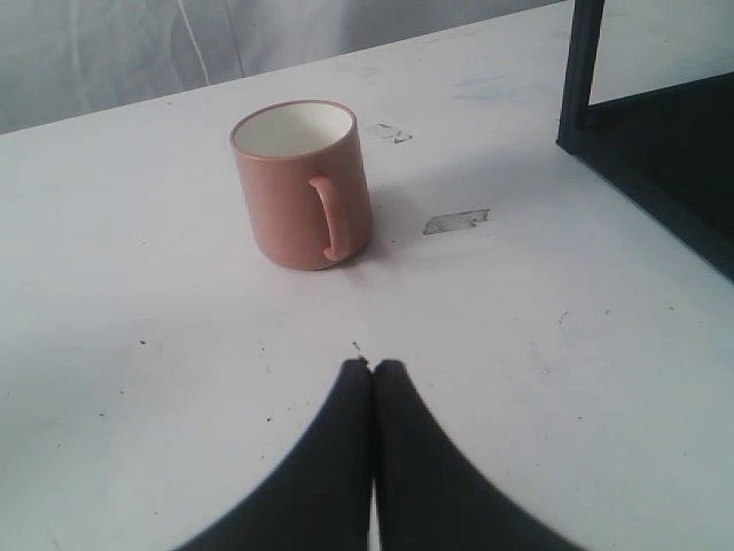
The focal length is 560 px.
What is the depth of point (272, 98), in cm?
63.4
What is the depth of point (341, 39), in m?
0.770
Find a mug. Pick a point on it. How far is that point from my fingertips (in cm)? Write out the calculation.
Where the fingertips would meet: pixel (373, 400), depth ≈ 12.0 cm
Mug: pixel (302, 184), depth ≈ 33.4 cm
Forward = object depth − fingertip depth = 33.4 − 12.0 = 21.4 cm
Right of the fingertips ≈ -3.9 cm
Down from the fingertips ≈ -7.1 cm
Total distance = √(forward² + right² + down²) = √(21.4² + (-3.9)² + (-7.1)²) = 22.9 cm
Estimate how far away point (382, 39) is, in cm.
78.9
